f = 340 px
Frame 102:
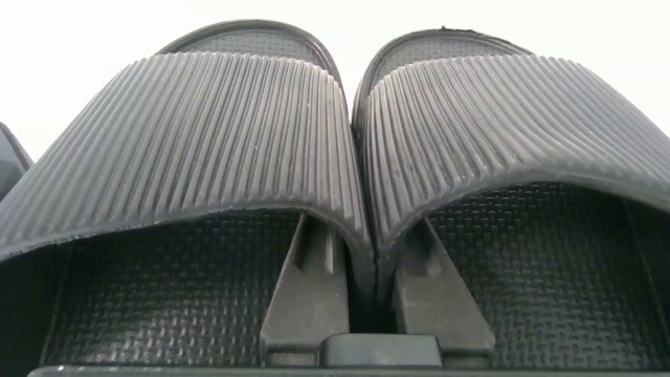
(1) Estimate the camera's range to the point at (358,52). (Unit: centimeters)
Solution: Seen from the camera, the point at (358,52) lies at a depth of 32.8 centimeters.
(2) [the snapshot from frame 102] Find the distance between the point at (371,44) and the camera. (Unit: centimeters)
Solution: The point at (371,44) sits 32.9 centimeters from the camera.
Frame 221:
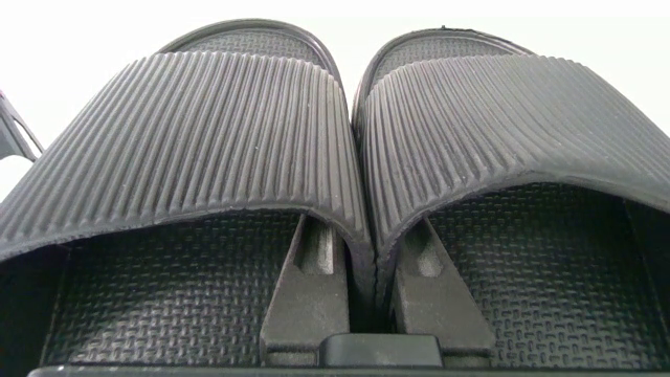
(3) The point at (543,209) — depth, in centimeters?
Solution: In this image, the depth of the point at (543,209) is roughly 10.1 centimeters.
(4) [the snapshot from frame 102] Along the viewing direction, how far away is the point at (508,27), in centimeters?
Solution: The point at (508,27) is at a depth of 33.3 centimeters.
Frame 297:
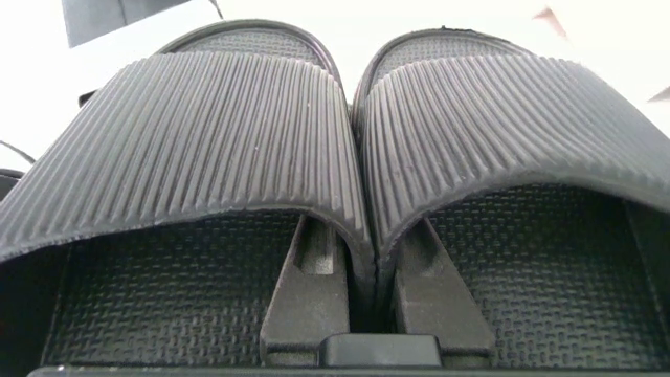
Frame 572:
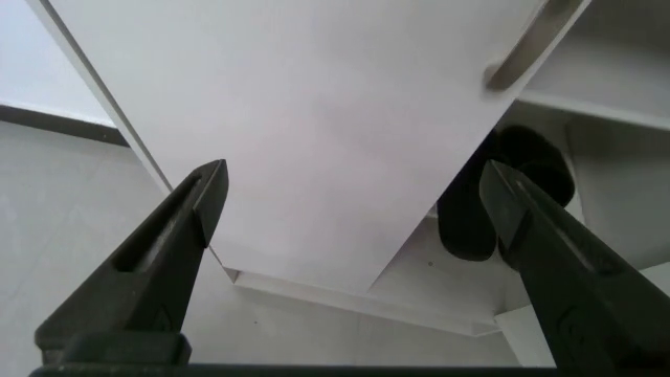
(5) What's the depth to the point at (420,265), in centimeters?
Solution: The point at (420,265) has a depth from the camera of 60.2 centimeters.
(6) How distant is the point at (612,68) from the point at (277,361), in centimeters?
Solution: The real-world distance between the point at (277,361) and the point at (612,68) is approximately 66.0 centimeters.
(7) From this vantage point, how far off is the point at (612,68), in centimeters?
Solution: The distance from the camera to the point at (612,68) is 27.7 centimeters.
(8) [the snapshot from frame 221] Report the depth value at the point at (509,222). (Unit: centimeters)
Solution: The point at (509,222) is at a depth of 10.1 centimeters.
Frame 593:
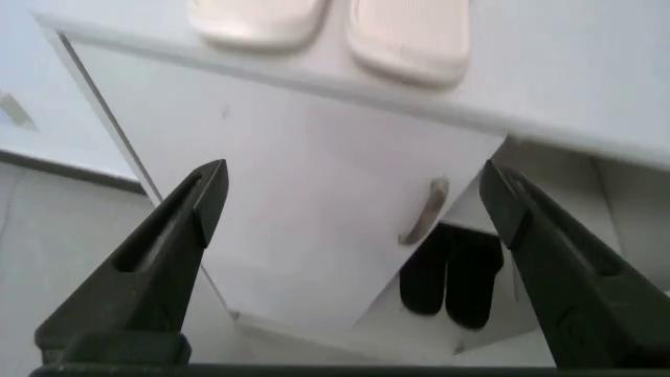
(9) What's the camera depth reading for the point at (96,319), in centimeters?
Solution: The camera sees the point at (96,319) at a depth of 6.4 centimeters.
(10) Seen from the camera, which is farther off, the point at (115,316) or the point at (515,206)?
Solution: Of the point at (115,316) and the point at (515,206), the one sitting further away is the point at (515,206).
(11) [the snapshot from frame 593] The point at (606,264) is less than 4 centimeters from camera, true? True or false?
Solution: false
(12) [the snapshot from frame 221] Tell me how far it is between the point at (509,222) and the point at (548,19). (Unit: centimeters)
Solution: Between the point at (509,222) and the point at (548,19), the distance is 34.7 centimeters.
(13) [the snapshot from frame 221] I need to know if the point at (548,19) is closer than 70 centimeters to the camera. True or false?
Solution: true
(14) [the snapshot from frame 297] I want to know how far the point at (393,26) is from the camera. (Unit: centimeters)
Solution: The camera's distance to the point at (393,26) comes out to 69.8 centimeters.
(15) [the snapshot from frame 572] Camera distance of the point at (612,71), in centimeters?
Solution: The range from the camera to the point at (612,71) is 27.5 centimeters.
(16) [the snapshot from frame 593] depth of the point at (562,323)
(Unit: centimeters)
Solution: The point at (562,323) appears at a camera distance of 8.1 centimeters.
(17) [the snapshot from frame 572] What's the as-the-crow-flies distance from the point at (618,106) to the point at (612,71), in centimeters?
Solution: Straight-line distance, the point at (618,106) to the point at (612,71): 3.9 centimeters.
